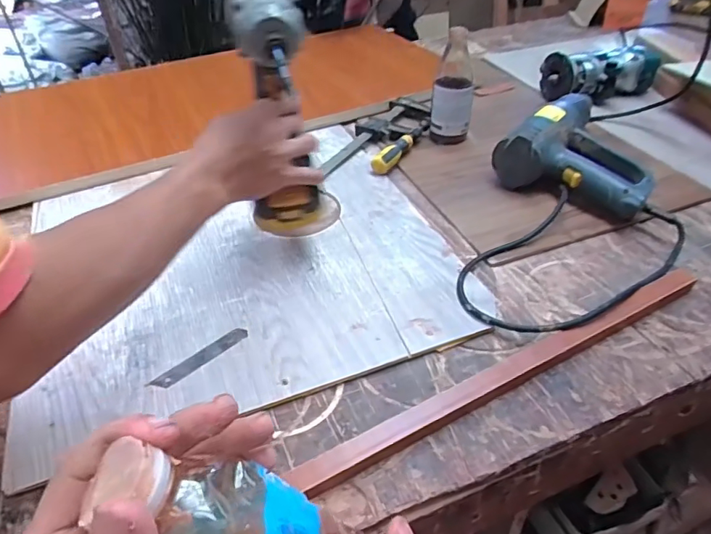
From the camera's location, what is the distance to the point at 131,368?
0.506 meters

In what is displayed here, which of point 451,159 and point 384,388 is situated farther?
point 451,159

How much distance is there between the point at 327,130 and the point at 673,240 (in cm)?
54.3

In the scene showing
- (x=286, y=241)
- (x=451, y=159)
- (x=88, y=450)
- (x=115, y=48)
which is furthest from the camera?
(x=115, y=48)

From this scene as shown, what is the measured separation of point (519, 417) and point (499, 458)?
4.7 centimetres

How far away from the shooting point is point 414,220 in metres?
0.687

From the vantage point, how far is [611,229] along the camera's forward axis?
0.658m

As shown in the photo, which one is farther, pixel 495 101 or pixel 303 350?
pixel 495 101

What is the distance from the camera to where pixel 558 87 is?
0.912 meters

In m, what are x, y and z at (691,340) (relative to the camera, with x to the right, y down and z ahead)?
(0.338, 0.074, 0.524)

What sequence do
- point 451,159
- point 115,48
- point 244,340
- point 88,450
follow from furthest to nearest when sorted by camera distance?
point 115,48 > point 451,159 > point 244,340 > point 88,450

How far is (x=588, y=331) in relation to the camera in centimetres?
50.3

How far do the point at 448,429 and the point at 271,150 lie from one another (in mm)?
302

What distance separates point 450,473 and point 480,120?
0.708 meters

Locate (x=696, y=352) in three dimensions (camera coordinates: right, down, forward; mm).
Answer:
(333, 84, 507)

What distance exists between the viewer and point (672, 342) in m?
0.523

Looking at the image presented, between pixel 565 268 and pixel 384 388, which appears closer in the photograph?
pixel 384 388

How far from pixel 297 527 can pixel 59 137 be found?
33.30 inches

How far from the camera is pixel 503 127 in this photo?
0.905 m

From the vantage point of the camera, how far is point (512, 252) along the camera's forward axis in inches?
24.78

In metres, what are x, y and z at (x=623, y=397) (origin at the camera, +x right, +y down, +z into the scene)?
(0.246, 0.120, 0.478)

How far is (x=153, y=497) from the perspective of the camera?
6.97 inches

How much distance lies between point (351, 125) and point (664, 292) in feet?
1.785
